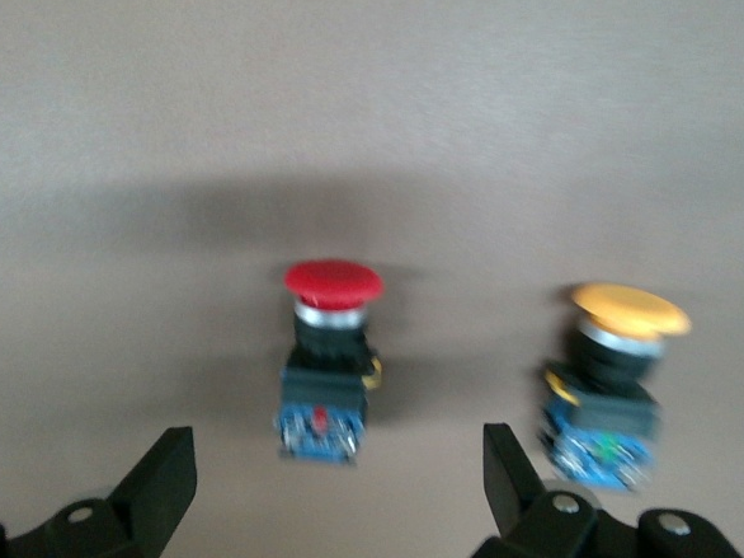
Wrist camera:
The end effector points straight at the red cap located at x=333, y=285 after shifting zero centimetres to the left and five centimetres up.
To be level with the red cap located at x=333, y=285, the gripper must still advance three centimetres.
